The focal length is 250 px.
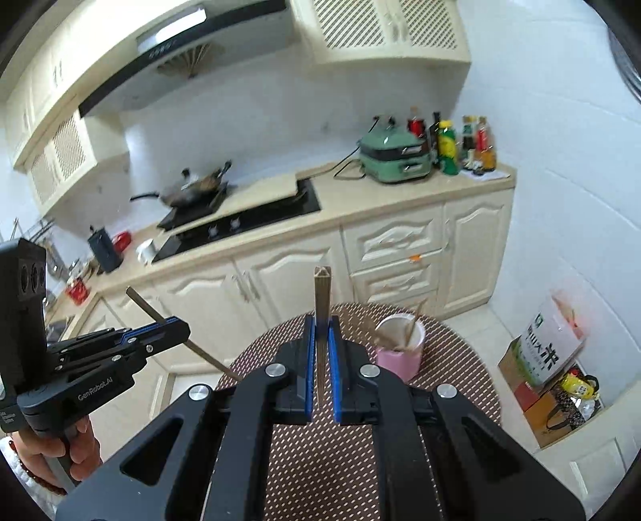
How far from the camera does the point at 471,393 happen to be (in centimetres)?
32.8

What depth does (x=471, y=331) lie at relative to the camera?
1137 mm

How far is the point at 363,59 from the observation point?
2.328 ft

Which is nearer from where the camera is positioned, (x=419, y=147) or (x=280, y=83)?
(x=419, y=147)

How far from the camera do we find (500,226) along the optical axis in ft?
2.979

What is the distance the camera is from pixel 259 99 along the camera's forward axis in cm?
101.8

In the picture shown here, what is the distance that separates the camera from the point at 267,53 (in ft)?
2.888

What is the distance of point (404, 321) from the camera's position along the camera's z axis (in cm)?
39.2

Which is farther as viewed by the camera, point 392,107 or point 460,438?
point 392,107

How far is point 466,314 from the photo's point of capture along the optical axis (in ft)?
4.032

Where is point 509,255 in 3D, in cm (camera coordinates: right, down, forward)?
(93.7, -3.1, 95.5)

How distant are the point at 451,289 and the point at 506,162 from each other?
669mm

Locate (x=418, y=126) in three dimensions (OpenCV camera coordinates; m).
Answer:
(0.483, -0.652, 1.003)

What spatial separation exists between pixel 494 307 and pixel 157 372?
80.46 inches

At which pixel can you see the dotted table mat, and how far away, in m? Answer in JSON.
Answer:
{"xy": [321, 461], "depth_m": 0.304}

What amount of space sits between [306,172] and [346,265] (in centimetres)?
59.1

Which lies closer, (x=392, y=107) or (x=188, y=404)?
(x=188, y=404)

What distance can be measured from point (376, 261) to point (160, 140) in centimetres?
128.4
